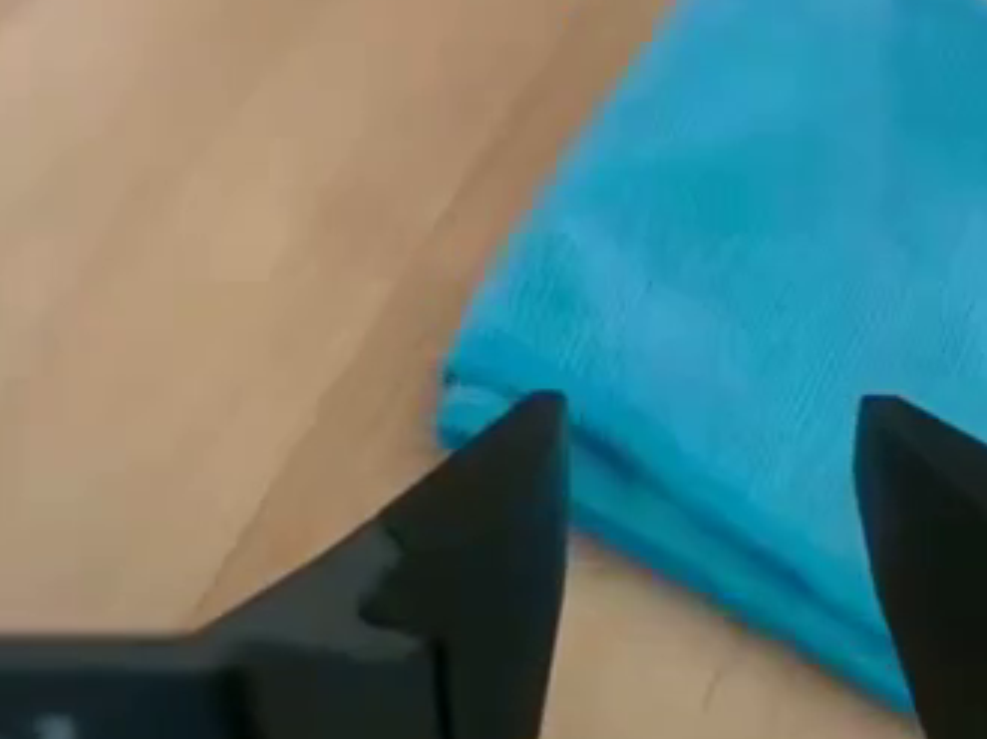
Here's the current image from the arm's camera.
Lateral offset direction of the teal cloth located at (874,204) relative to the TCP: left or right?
Pretty sure it's right.

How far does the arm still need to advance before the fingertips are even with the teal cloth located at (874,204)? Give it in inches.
Approximately 3.8 inches.

